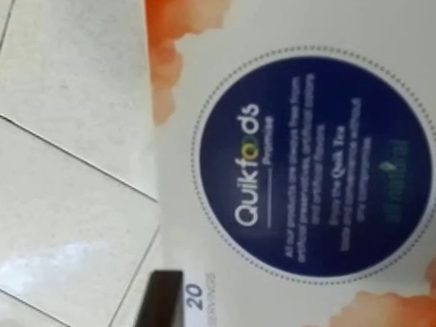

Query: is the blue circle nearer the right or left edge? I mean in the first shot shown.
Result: Right.
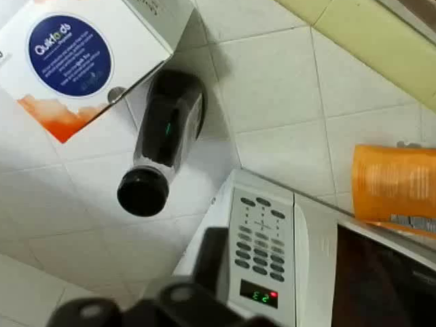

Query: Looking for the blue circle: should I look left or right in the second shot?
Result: Left.
